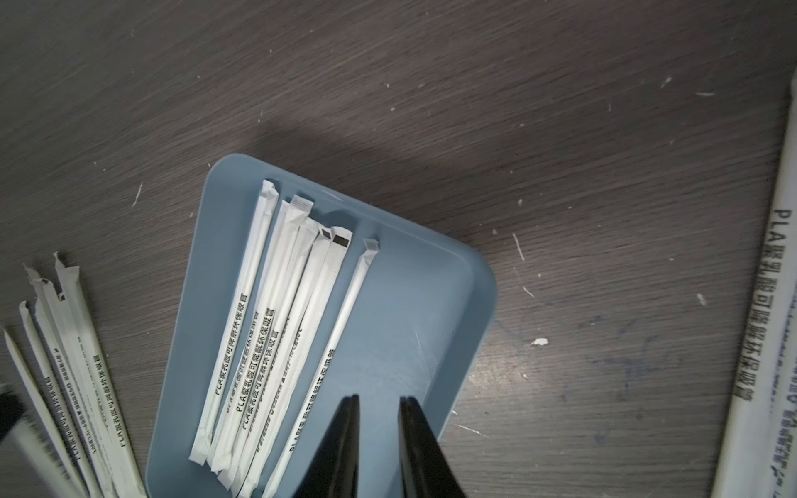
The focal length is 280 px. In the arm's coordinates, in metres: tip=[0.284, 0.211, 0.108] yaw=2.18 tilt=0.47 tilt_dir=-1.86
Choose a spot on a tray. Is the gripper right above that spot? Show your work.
Tray: at (424, 308)
Going straight down, the gripper lands at: (432, 319)
Gap right in the image ≈ -0.005 m
Gap up in the image ≈ 0.006 m
Image right, in the arm's axes = (cos(yaw), sin(yaw)) = (cos(2.18), sin(2.18)) = (-0.572, 0.820)
Image up, in the arm's axes = (-sin(yaw), cos(yaw)) = (-0.820, -0.572)
Move = gap right × image right + gap up × image up = -0.005 × (-0.572, 0.820) + 0.006 × (-0.820, -0.572) = (-0.002, -0.008) m
Target = tip + move = (0.284, 0.211) + (-0.002, -0.008) = (0.282, 0.203) m
Length of the move = √((-0.002)² + (-0.008)²) = 0.008 m
Lined up (within 0.02 m)? 0.008 < 0.02, so yes
